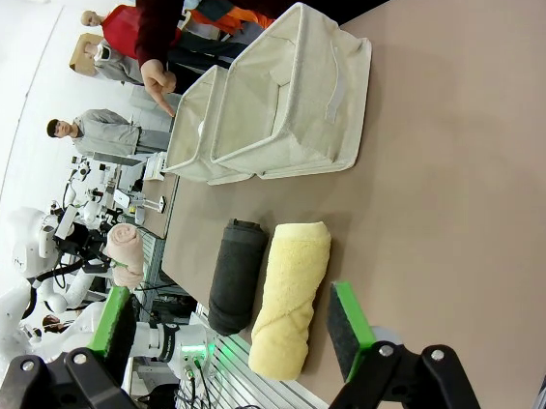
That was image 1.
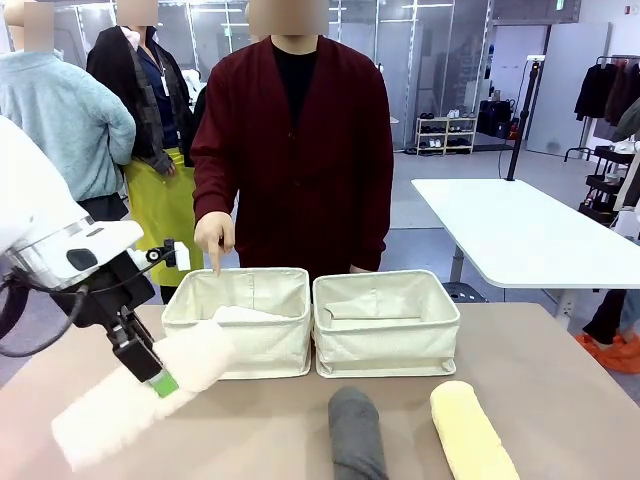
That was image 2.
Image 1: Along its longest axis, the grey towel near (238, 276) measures 21.3 cm.
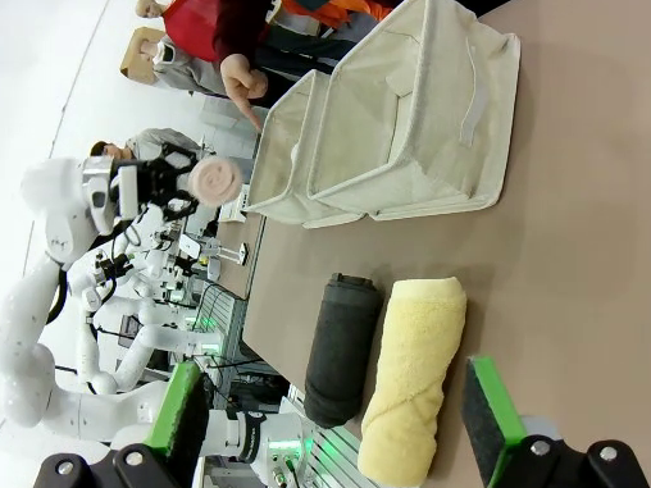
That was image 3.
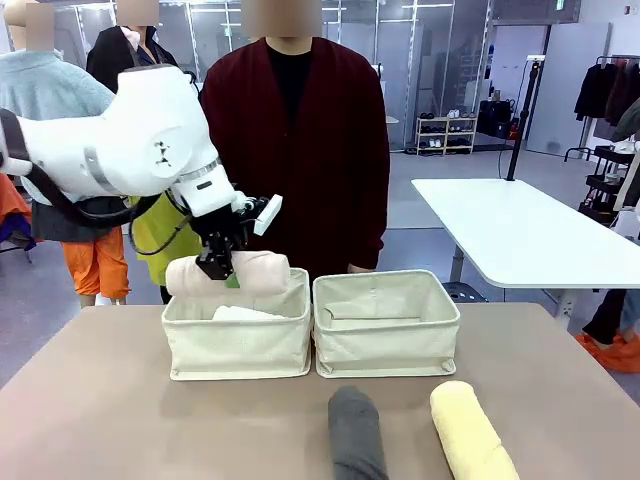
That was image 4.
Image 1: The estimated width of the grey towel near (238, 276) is 8.0 cm.
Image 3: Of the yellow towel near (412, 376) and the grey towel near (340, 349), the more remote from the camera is the grey towel.
